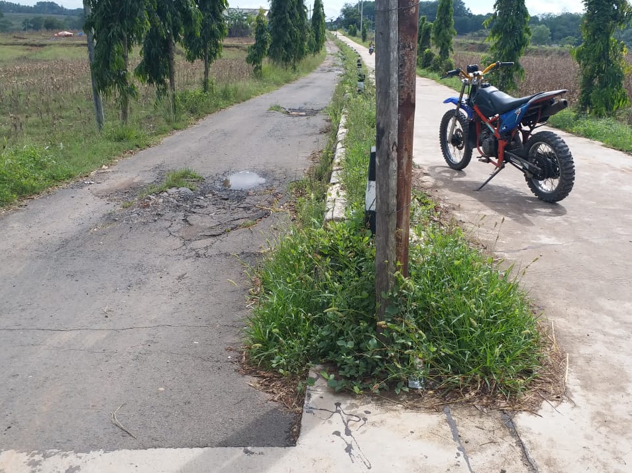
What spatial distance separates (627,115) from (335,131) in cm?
739

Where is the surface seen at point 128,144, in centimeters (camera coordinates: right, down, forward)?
(-335, -165, 978)

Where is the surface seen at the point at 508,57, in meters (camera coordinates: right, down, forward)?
(5.84, -5.43, 16.57)

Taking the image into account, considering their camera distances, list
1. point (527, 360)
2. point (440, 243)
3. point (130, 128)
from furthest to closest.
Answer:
point (130, 128) > point (440, 243) > point (527, 360)

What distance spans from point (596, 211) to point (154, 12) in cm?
956

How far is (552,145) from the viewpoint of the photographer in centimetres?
582

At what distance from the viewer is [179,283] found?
15.1ft

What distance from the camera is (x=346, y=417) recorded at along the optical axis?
9.22ft

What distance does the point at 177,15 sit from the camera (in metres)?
13.1

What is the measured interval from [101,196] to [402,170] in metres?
5.09

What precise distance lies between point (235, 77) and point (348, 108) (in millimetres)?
11421

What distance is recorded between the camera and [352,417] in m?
2.81

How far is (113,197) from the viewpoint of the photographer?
6.96 meters

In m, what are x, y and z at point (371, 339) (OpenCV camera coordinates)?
(0.32, 0.60, 3.14)

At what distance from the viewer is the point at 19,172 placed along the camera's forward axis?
7.19m

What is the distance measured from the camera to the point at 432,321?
3233 mm

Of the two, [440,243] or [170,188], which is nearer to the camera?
[440,243]

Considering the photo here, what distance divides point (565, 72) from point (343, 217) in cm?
1953

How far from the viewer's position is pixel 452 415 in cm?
279

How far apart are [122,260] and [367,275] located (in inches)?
104

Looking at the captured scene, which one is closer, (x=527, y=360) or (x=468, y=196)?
(x=527, y=360)

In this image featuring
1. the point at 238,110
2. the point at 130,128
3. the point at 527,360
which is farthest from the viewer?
the point at 238,110

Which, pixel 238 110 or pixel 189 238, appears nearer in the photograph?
pixel 189 238
